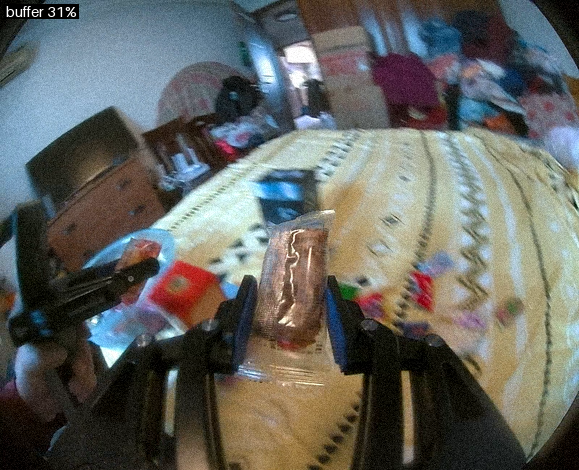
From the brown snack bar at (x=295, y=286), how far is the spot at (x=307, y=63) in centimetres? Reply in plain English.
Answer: Approximately 479.6 cm.
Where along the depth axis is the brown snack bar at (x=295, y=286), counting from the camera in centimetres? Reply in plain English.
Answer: Close to 11.0 cm.
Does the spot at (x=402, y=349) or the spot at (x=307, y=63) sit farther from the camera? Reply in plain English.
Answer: The spot at (x=307, y=63) is the more distant one.
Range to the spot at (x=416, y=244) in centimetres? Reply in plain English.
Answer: 40.4 cm.
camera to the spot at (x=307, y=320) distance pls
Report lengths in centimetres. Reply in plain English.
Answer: I'd say 10.1 cm.
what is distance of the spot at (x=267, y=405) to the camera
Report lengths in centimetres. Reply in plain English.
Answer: 23.8 cm, roughly.
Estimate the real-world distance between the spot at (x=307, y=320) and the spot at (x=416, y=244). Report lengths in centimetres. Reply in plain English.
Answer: Approximately 40.1 cm.
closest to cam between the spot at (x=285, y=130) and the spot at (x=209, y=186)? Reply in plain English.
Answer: The spot at (x=209, y=186) is closer to the camera.
